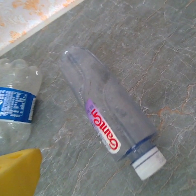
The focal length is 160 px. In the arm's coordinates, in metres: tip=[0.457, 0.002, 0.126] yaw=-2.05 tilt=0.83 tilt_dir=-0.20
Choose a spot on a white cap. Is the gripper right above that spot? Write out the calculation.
White cap: pixel (149, 163)
Where the gripper would land: (140, 155)
Offset right in the image ≈ 0.008 m
Offset up in the image ≈ -0.008 m
Image right, in the arm's axes = (cos(yaw), sin(yaw)) = (cos(-2.05), sin(-2.05)) = (-0.461, -0.887)
Image up, in the arm's axes = (-sin(yaw), cos(yaw)) = (0.887, -0.461)
Move = offset right · image right + offset up · image up = 0.008 · (-0.461, -0.887) + (-0.008) · (0.887, -0.461) = (-0.011, -0.003) m
New position = tip + move = (0.457, 0.002) + (-0.011, -0.003) = (0.446, -0.001) m
Distance to move = √((-0.011)² + (-0.003)²) = 0.011 m
Lined up (within 0.02 m)? 0.011 < 0.02, so yes
